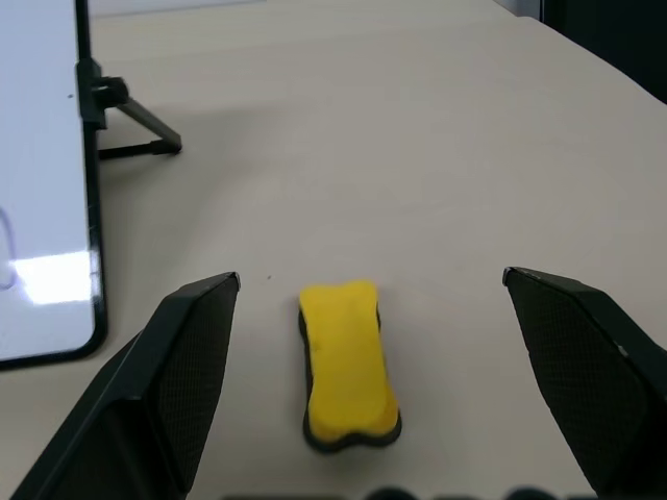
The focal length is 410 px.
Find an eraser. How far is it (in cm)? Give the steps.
Position in the image: (346, 361)
Endpoints: (335, 285), (354, 445)
Size in pixels = √((354 − 335)² + (445 − 285)²) = 161 px
Real size ≈ 7.0 cm
Distance from the camera = focal length × real size ÷ size in pixels = 410 × 7.0 ÷ 161 = 17.8 cm
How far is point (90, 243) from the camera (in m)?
0.204
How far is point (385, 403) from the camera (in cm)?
15.7
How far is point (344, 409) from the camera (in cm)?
15.7
